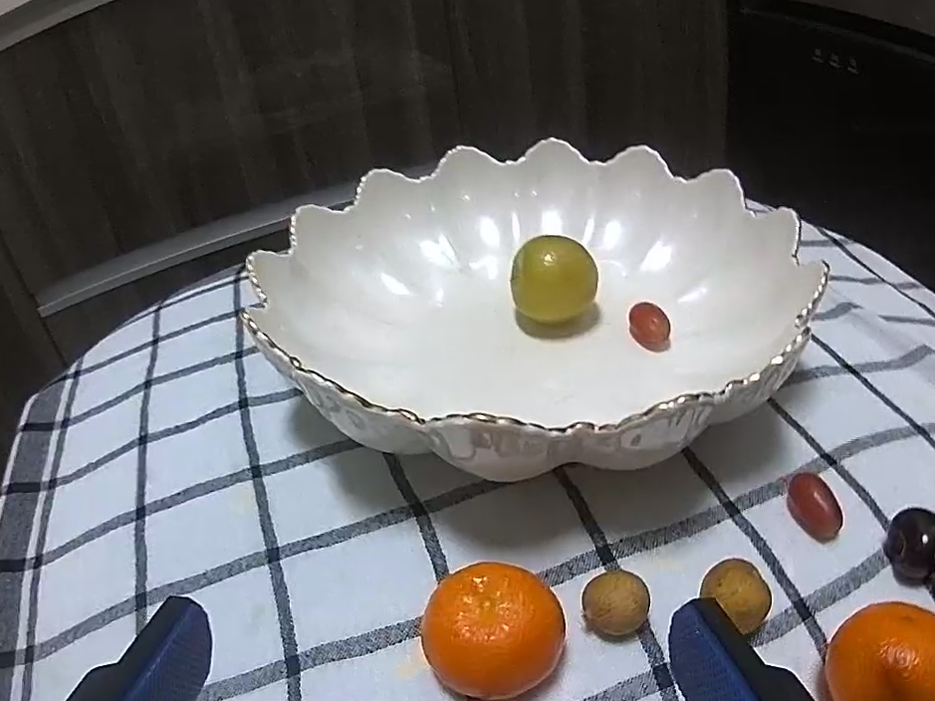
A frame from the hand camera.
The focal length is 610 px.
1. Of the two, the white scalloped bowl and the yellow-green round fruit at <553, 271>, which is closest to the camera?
The yellow-green round fruit
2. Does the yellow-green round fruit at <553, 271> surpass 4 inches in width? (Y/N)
N
